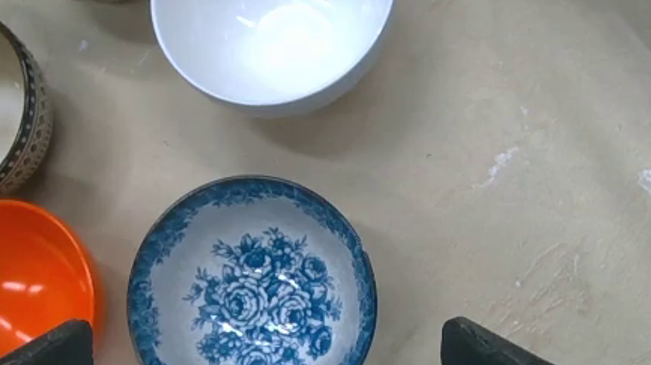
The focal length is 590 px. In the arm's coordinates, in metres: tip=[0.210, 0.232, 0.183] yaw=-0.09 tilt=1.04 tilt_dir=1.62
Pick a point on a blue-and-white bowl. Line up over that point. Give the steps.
Blue-and-white bowl: pixel (253, 305)
Spot straight below the gripper: (338, 338)
Gap right in the picture ~ -0.048 m
Gap up in the picture ~ 0.018 m
Picture right, in the arm's axes = (cos(yaw), sin(yaw)) = (cos(-0.09), sin(-0.09)) = (0.996, -0.090)
Picture up, in the arm's axes = (-sin(yaw), cos(yaw)) = (0.090, 0.996)
Move = gap right * picture right + gap up * picture up = -0.048 * (0.996, -0.090) + 0.018 * (0.090, 0.996) = (-0.046, 0.022) m
New position = tip + move = (0.210, 0.232) + (-0.046, 0.022) = (0.164, 0.254) m
Length of the move = sqrt((-0.046)**2 + 0.022**2) = 0.051 m
Lined up already (within 0.02 m)? 0.051 >= 0.02, so no
